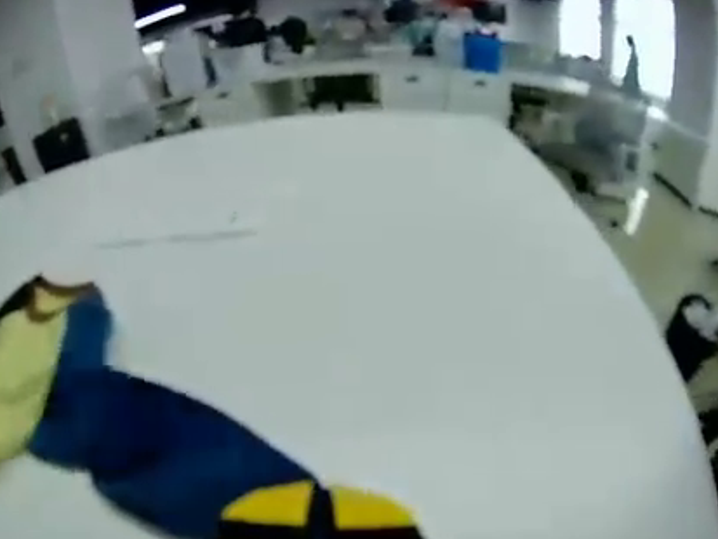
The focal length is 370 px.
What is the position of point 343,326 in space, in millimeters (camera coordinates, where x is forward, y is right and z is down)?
(298, -13, 47)

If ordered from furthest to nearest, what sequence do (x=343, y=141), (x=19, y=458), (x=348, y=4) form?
(x=348, y=4) → (x=343, y=141) → (x=19, y=458)

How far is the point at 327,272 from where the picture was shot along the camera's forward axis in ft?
1.175

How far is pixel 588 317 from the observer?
295 millimetres

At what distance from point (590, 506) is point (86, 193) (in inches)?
39.44

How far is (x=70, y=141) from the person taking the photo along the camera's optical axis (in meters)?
1.916

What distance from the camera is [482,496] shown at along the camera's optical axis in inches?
7.07

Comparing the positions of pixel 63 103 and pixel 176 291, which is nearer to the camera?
pixel 176 291

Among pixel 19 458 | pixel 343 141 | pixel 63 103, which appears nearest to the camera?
pixel 19 458

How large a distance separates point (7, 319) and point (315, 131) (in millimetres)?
709

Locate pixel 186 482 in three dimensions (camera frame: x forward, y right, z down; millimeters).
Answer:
(176, -103, 129)

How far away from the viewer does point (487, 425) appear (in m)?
0.219

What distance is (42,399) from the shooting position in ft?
0.724

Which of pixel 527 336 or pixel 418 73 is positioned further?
pixel 418 73

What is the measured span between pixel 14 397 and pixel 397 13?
253.37 inches

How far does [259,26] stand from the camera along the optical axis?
11.764 feet

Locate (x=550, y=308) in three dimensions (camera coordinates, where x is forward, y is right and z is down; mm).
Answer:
(305, 179, 31)

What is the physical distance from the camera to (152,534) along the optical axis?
0.153 m

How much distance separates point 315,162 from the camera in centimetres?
61.3

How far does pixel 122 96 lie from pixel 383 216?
300.4 centimetres

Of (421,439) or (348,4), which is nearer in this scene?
(421,439)

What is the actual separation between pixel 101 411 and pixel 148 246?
273 mm

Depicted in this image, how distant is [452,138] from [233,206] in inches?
18.55
